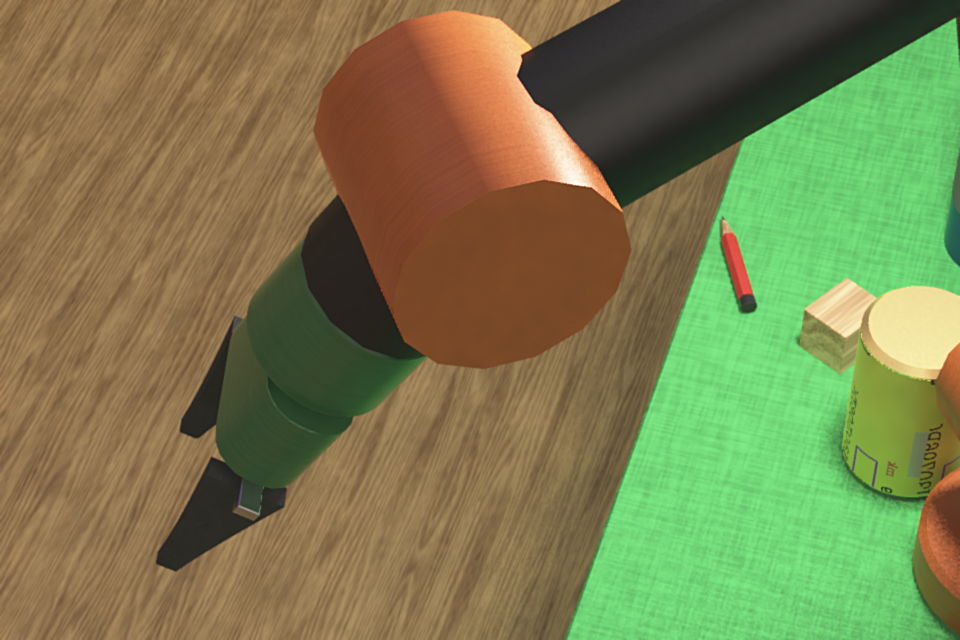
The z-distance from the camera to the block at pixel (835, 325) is 1.59 metres.
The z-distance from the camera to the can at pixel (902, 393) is 1.48 metres.
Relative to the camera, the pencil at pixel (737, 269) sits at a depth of 1.66 metres.
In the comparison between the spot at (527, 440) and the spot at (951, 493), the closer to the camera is the spot at (951, 493).
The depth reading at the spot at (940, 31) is 1.85 metres.
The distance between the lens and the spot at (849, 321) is 1.60 metres.
